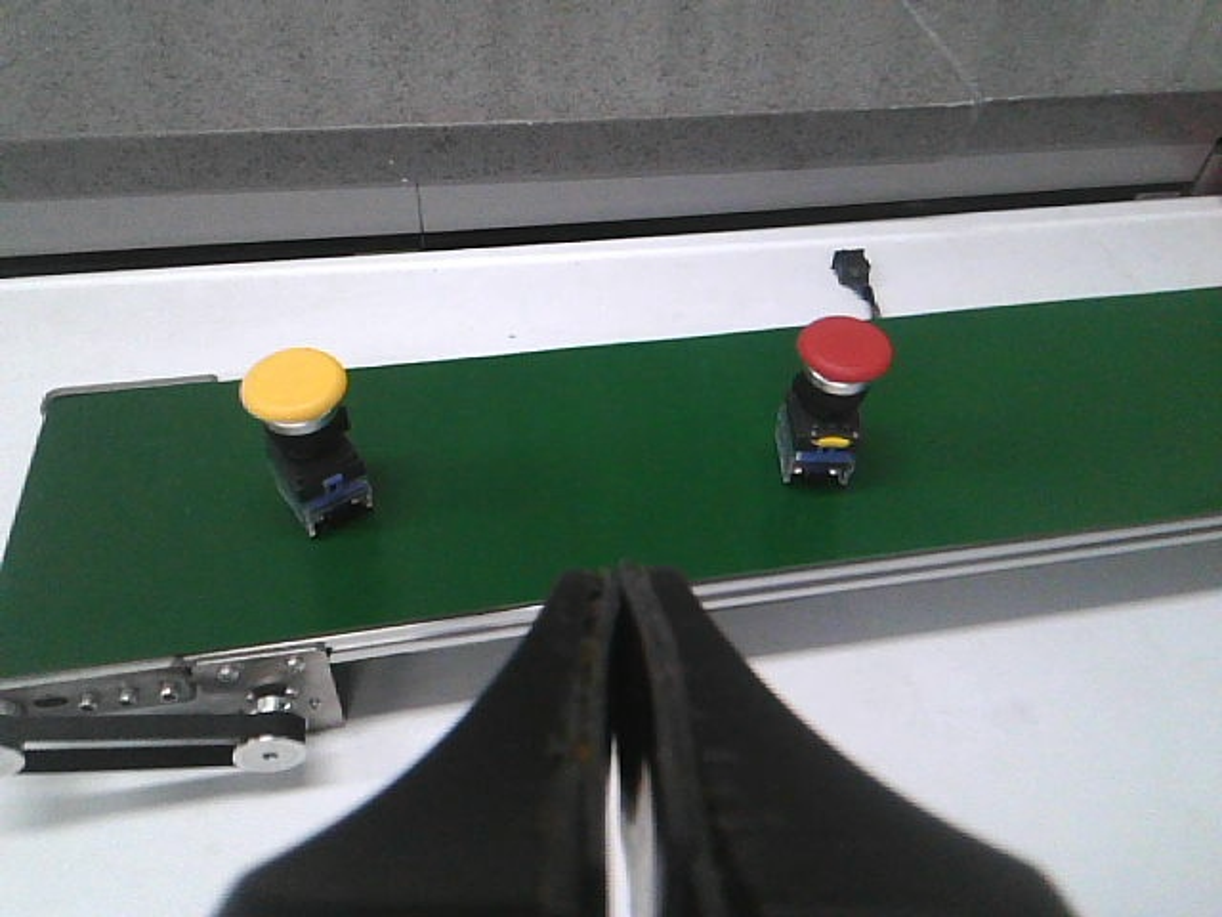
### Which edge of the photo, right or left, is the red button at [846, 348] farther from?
left

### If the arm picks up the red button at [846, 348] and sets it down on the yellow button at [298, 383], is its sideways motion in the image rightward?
no

